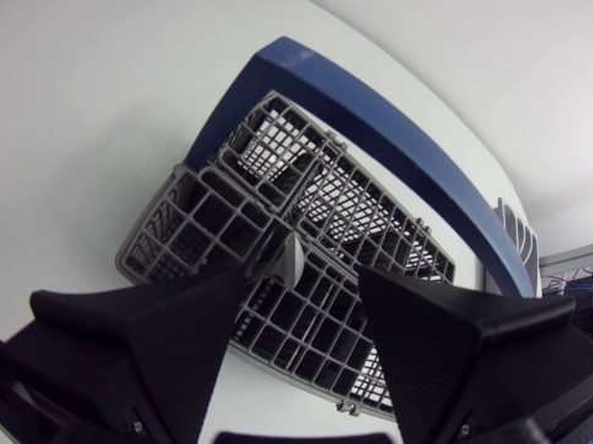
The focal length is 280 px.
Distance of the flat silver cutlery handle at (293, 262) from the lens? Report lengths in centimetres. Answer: Approximately 14.6 cm.
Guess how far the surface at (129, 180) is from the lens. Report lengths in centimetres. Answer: About 22.6 cm from the camera.
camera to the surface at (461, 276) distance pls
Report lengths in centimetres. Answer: Close to 42.3 cm.
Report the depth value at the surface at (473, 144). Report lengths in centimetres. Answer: Around 57.9 cm.
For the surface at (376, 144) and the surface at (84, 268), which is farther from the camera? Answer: The more distant is the surface at (84, 268).
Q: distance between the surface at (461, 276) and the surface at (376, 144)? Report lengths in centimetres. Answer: That's roughly 45.5 cm.
